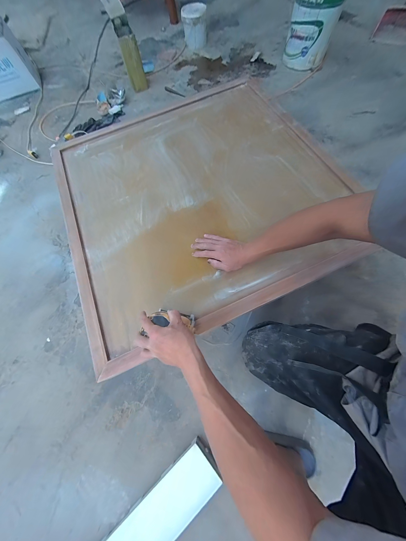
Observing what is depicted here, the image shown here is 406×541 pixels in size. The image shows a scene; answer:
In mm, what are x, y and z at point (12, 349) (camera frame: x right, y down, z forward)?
(-764, 318, 763)

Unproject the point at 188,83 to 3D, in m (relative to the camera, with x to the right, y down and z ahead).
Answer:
(-0.098, -1.254, 1.279)

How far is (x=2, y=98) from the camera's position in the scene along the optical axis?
1278 millimetres

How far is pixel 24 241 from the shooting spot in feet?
3.066

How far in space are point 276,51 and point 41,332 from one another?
2141mm

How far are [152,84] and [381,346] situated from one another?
5.911 feet

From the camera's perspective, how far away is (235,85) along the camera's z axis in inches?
33.81

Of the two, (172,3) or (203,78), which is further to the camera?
(172,3)

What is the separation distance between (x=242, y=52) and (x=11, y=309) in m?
2.139

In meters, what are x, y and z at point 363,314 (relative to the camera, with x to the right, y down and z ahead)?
(0.605, 0.164, 0.716)

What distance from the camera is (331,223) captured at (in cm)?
33.7

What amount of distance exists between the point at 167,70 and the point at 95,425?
211.7cm

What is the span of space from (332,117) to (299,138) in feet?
1.951

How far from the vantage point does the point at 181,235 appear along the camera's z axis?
640 millimetres

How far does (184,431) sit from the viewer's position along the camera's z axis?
0.628 metres

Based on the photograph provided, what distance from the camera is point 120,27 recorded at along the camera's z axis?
1.132 meters

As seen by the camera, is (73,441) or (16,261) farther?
(16,261)

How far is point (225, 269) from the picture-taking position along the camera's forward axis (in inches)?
22.02

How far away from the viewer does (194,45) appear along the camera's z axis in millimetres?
1421

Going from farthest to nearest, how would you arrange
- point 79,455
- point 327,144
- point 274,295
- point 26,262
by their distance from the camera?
point 327,144
point 26,262
point 79,455
point 274,295

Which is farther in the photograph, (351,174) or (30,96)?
(30,96)

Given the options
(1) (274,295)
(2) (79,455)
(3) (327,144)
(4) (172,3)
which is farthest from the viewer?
(4) (172,3)

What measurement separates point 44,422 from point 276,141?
133.2 cm
